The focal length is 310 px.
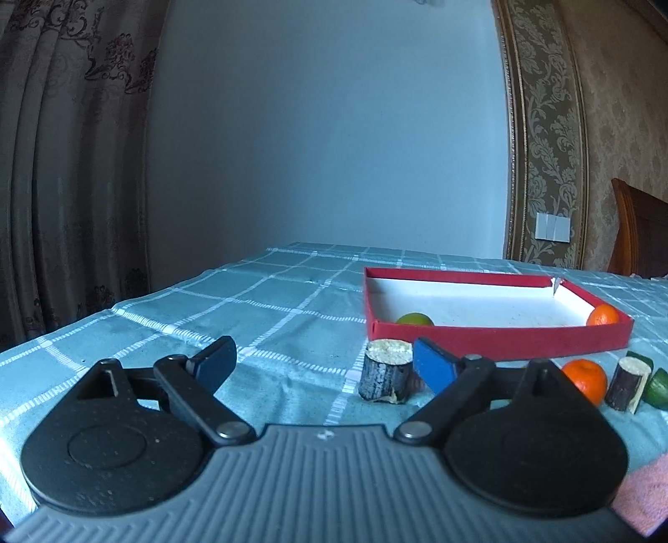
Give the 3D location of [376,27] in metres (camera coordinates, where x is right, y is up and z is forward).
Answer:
(0.177, 0.810, 0.823)

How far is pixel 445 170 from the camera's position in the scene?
90.7 centimetres

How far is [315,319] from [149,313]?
183mm

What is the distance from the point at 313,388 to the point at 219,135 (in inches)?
36.60

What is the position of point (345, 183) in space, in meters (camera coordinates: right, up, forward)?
(0.063, 0.249, 0.932)

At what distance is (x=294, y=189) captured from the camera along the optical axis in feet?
3.084

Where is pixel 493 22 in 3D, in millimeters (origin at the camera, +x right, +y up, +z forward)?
(631, 910, 765)

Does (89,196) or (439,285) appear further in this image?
(89,196)

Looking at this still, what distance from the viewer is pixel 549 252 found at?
2.866 feet

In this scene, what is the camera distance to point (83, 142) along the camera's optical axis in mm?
642

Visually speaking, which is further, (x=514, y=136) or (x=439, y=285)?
(x=514, y=136)

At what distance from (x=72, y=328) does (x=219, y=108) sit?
0.877m

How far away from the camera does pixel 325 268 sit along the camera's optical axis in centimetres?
54.5

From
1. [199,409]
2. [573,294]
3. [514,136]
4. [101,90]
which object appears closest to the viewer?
[199,409]

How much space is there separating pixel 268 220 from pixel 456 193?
606mm

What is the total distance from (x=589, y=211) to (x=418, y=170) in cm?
75.3

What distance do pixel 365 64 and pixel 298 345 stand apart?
0.944 meters

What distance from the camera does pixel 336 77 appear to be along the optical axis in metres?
0.867

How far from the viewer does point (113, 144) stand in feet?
2.430

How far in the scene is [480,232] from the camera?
36.92 inches

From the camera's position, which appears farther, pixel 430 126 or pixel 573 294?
pixel 430 126

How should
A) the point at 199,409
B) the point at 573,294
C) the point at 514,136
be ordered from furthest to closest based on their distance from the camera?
the point at 514,136, the point at 573,294, the point at 199,409

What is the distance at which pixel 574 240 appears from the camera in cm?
86.3
